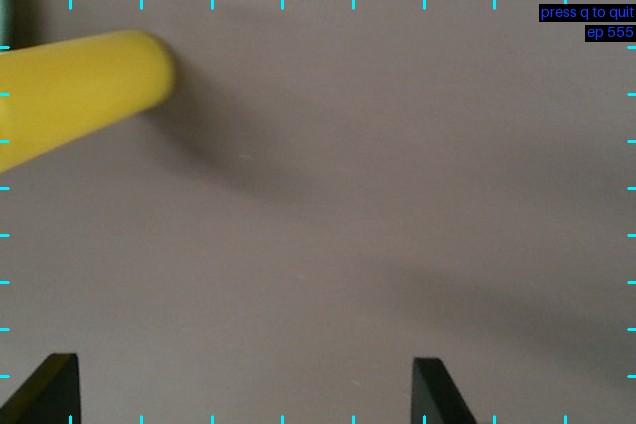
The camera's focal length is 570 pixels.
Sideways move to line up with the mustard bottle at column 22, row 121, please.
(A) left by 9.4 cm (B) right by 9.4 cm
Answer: A
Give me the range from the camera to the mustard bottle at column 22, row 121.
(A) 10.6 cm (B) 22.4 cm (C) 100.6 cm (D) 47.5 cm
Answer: B
